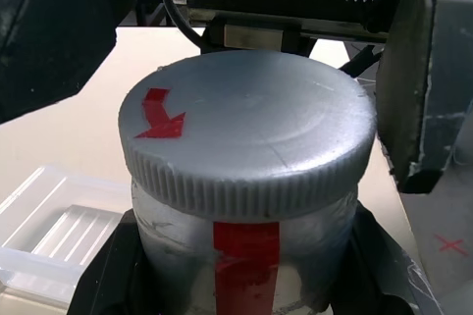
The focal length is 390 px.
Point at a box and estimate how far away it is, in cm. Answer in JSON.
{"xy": [44, 235], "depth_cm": 29.6}
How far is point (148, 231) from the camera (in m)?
0.085
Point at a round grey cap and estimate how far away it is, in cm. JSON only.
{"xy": [246, 136], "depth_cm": 7.3}
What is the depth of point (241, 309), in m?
0.086
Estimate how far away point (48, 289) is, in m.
0.247
